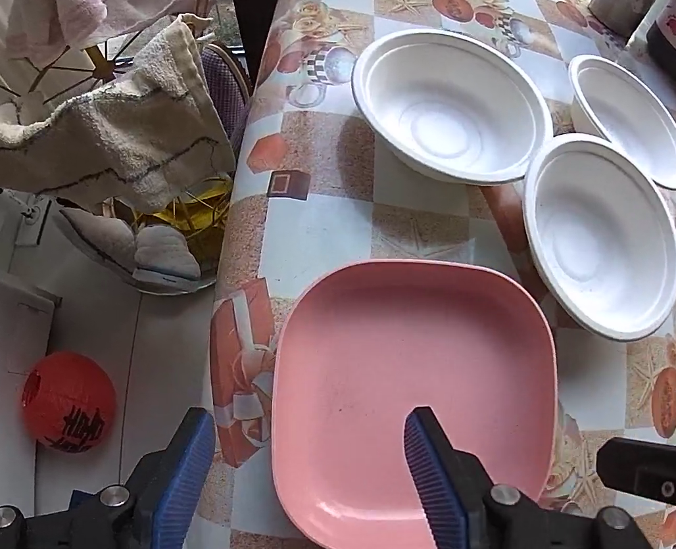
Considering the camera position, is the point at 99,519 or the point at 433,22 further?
the point at 433,22

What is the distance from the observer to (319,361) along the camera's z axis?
0.679ft

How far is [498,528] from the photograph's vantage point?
61mm

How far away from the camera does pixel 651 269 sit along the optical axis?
0.222 metres

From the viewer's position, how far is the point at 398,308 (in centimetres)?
21.8

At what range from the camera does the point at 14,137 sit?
28.2cm

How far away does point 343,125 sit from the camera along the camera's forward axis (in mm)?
267

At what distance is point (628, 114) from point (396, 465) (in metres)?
0.369

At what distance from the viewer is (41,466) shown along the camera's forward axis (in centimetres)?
63.8

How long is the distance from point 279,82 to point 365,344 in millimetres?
205

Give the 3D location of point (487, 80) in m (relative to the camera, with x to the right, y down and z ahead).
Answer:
(0.112, -0.146, 0.262)

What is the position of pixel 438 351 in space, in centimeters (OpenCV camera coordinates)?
(5.6, 4.2, 21.7)

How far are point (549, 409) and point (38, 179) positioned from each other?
501 millimetres

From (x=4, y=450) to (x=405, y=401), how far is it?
30.88 inches

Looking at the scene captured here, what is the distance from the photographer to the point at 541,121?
234 millimetres

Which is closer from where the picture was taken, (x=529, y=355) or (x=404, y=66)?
(x=529, y=355)

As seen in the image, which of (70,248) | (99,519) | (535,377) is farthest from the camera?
(70,248)

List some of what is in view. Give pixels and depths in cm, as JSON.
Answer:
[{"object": "towel rack", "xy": [104, 69], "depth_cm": 40.9}, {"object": "pink plate", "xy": [373, 381], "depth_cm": 21.1}, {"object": "red lantern", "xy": [68, 402], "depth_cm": 55.9}]
